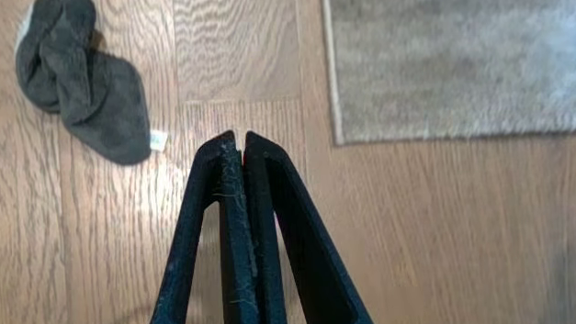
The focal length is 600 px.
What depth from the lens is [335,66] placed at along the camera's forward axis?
634mm

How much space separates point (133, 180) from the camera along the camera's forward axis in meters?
0.603

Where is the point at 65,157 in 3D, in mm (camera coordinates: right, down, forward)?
(-229, -5, 593)

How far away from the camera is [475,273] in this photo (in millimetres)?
648

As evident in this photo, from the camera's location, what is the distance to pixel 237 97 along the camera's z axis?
624 mm

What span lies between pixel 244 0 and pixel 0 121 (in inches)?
11.12

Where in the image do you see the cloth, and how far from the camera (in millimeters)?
[84, 79], 535 millimeters

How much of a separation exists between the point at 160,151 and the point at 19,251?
17.7 cm

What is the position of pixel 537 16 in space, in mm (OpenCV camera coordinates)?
(248, -147, 664)

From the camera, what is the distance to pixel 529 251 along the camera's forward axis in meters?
0.657

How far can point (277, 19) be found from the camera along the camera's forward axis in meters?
0.634

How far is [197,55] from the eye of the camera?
24.42 inches

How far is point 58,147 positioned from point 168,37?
0.529ft

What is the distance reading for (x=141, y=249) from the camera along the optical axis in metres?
0.600

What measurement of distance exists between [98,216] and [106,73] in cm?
14.5
